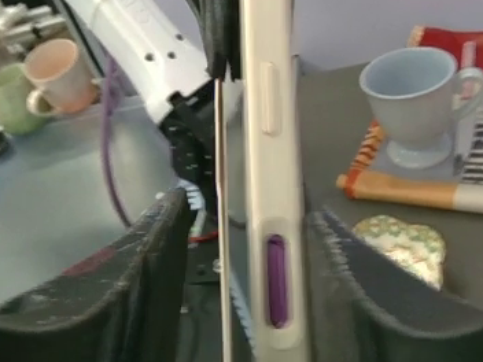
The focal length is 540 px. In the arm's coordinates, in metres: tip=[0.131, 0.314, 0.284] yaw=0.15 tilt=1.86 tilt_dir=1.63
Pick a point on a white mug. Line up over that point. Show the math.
White mug: pixel (404, 74)
Going straight down, the gripper lands: below the image
Gap right in the image ≈ 0.105 m
Gap up in the image ≈ 0.353 m
Image right, in the arm's axes = (cos(yaw), sin(yaw)) = (cos(0.15), sin(0.15)) = (0.989, 0.149)
Image up, in the arm's axes = (-sin(yaw), cos(yaw)) = (-0.149, 0.989)
Move = gap right × image right + gap up × image up = 0.105 × (0.989, 0.149) + 0.353 × (-0.149, 0.989) = (0.051, 0.365) m
Goal = tip + move = (0.131, 0.314) + (0.051, 0.365) = (0.182, 0.679) m
Distance to move = √(0.051² + 0.365²) = 0.369 m
Lined up before moving (within 0.02 m)? 0.369 ≥ 0.02, so no
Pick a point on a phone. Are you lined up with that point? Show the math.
Phone: pixel (264, 170)
Going straight down, the gripper lands: below the image
Gap right in the image ≈ 0.012 m
Gap up in the image ≈ -0.021 m, after correcting for the viewing angle (in raw pixels, the point is above the landing spot)
Image right, in the arm's axes = (cos(yaw), sin(yaw)) = (cos(0.15), sin(0.15)) = (0.989, 0.149)
Image up, in the arm's axes = (-sin(yaw), cos(yaw)) = (-0.149, 0.989)
Move = gap right × image right + gap up × image up = 0.012 × (0.989, 0.149) + (-0.021) × (-0.149, 0.989) = (0.015, -0.019) m
Goal = tip + move = (0.131, 0.314) + (0.015, -0.019) = (0.146, 0.295) m
Distance to move = √(0.015² + (-0.019)²) = 0.024 m
Lined up (within 0.02 m)? 0.024 ≥ 0.02, so no
